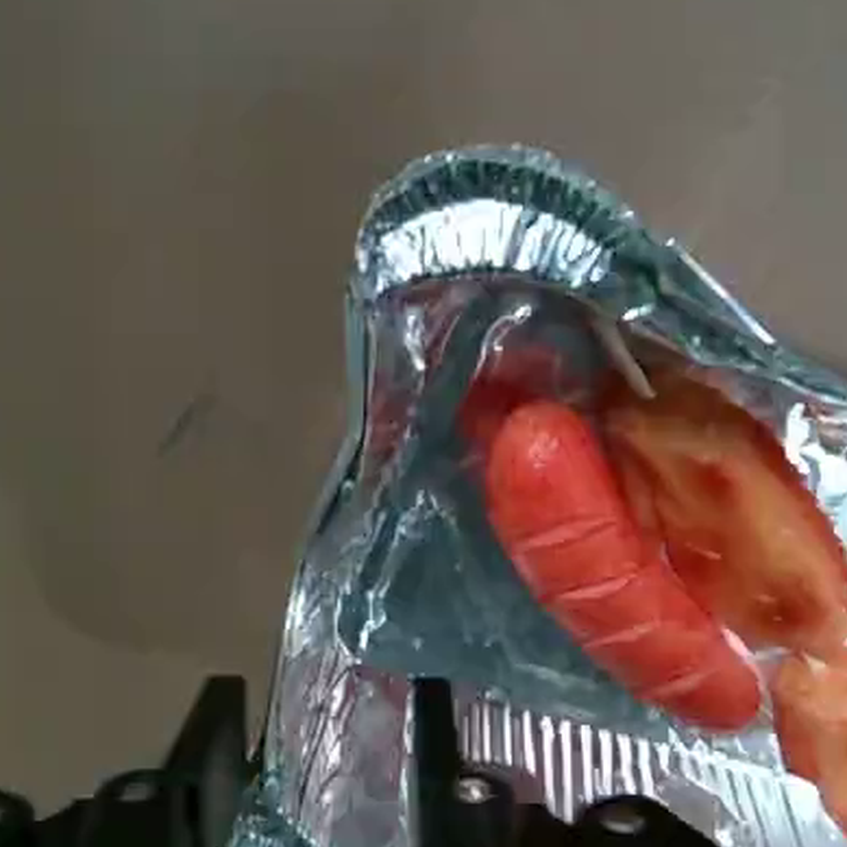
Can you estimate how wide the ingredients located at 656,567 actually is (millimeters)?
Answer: About 27 mm, judging by the image.
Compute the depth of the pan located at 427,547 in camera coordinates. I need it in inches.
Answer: 7.2 in.
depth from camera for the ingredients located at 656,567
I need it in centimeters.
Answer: Estimated at 18.1 cm.
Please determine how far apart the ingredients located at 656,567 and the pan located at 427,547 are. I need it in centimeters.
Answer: ~4.9 cm
